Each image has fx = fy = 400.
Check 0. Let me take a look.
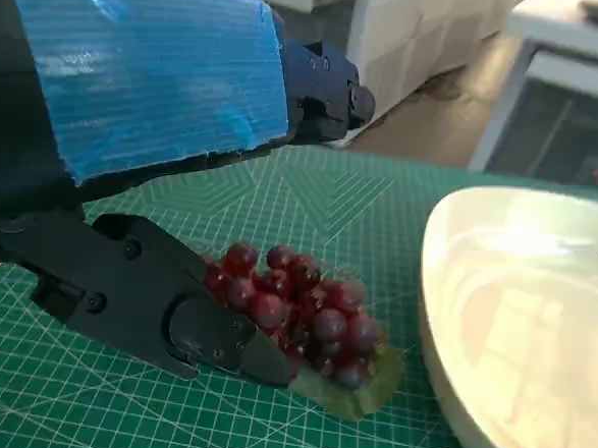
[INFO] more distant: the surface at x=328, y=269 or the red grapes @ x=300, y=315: the surface at x=328, y=269
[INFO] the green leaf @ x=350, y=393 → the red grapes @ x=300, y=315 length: 0.055 m
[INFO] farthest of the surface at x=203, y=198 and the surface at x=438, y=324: the surface at x=203, y=198
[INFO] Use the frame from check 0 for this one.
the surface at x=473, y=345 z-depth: 0.264 m
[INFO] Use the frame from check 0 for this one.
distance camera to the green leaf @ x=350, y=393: 0.227 m
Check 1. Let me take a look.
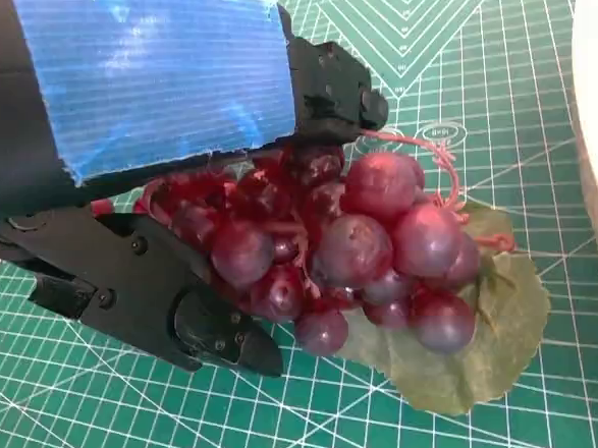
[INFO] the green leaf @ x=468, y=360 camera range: 0.116 m
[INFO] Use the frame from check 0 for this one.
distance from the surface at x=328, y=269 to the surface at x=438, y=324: 0.114 m
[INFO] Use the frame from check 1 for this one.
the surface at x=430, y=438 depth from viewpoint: 0.115 m
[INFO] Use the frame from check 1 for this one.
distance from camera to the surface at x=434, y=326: 0.106 m
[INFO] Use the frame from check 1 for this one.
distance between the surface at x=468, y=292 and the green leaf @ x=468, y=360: 0.020 m
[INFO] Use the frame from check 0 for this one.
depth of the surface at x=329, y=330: 0.205 m
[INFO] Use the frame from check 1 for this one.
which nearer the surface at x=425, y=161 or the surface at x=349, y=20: the surface at x=425, y=161
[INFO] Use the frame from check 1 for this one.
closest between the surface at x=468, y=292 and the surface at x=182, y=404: the surface at x=468, y=292
